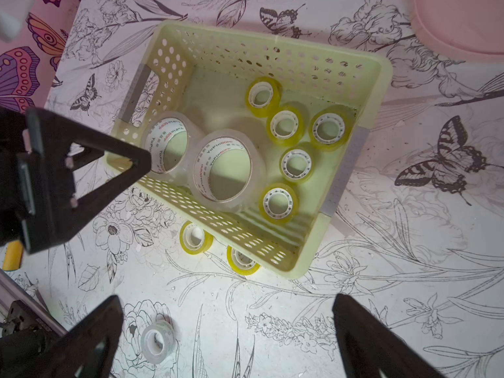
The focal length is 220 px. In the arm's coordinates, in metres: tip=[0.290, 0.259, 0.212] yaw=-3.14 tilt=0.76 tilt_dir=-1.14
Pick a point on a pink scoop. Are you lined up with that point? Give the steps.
Pink scoop: pixel (473, 25)
Spot straight below the gripper: (276, 271)
Error right in the image ≈ 0.213 m
Error up in the image ≈ 0.243 m
Image right, in the arm's axes = (cos(yaw), sin(yaw)) = (cos(-3.14), sin(-3.14)) = (-1.000, -0.002)
Image up, in the arm's axes = (-sin(yaw), cos(yaw)) = (0.002, -1.000)
Move = error right · image right + error up · image up = 0.213 · (-1.000, -0.002) + 0.243 · (0.002, -1.000) = (-0.213, -0.243) m
Goal = tip + move = (0.290, 0.259) + (-0.213, -0.243) = (0.077, 0.016) m
Length of the move = √((-0.213)² + (-0.243)²) = 0.323 m
Lined up (within 0.02 m)? 0.323 ≥ 0.02, so no
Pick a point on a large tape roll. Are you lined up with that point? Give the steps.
Large tape roll: pixel (163, 142)
Spot straight below the gripper: (276, 271)
Error right in the image ≈ -0.191 m
Error up in the image ≈ 0.168 m
Image right, in the arm's axes = (cos(yaw), sin(yaw)) = (cos(-3.14), sin(-3.14)) = (-1.000, -0.002)
Image up, in the arm's axes = (-sin(yaw), cos(yaw)) = (0.002, -1.000)
Move = error right · image right + error up · image up = -0.191 · (-1.000, -0.002) + 0.168 · (0.002, -1.000) = (0.191, -0.168) m
Goal = tip + move = (0.290, 0.259) + (0.191, -0.168) = (0.481, 0.091) m
Length of the move = √(0.191² + (-0.168)²) = 0.254 m
Lined up (within 0.02 m)? 0.254 ≥ 0.02, so no
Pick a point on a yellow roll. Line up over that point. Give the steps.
Yellow roll: pixel (263, 84)
Spot straight below the gripper: (276, 271)
Error right in the image ≈ -0.020 m
Error up in the image ≈ 0.226 m
Image right, in the arm's axes = (cos(yaw), sin(yaw)) = (cos(-3.14), sin(-3.14)) = (-1.000, -0.002)
Image up, in the arm's axes = (-sin(yaw), cos(yaw)) = (0.002, -1.000)
Move = error right · image right + error up · image up = -0.020 · (-1.000, -0.002) + 0.226 · (0.002, -1.000) = (0.020, -0.226) m
Goal = tip + move = (0.290, 0.259) + (0.020, -0.226) = (0.310, 0.033) m
Length of the move = √(0.020² + (-0.226)²) = 0.227 m
Lined up to begin with (within 0.02 m)? 0.227 ≥ 0.02, so no
